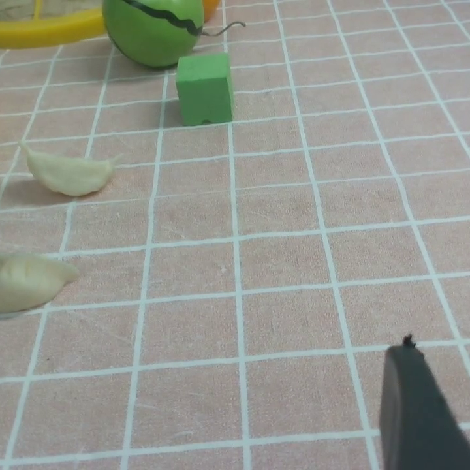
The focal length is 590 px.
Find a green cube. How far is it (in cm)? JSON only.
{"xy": [204, 89], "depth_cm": 39.5}
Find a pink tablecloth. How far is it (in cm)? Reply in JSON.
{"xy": [394, 195], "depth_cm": 34.1}
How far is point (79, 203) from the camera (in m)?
0.360
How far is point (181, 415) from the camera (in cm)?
25.0
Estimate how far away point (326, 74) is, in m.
0.448
